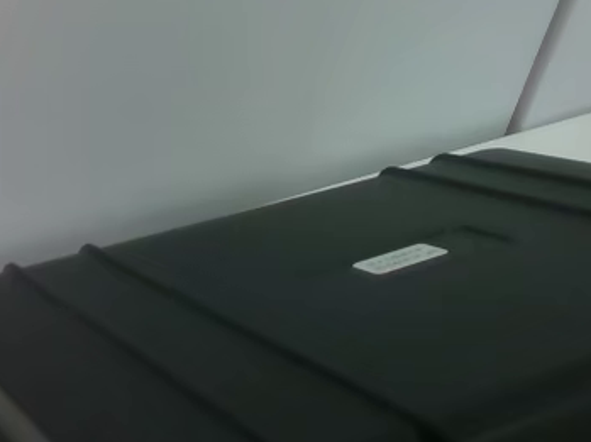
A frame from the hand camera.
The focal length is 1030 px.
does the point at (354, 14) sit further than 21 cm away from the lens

yep

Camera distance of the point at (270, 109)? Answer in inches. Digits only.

21.6

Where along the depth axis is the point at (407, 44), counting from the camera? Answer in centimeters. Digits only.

56.3

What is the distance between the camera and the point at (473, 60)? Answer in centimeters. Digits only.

60.0

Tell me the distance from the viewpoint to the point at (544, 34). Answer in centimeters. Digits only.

61.6

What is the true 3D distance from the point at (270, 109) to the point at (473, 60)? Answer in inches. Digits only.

5.2

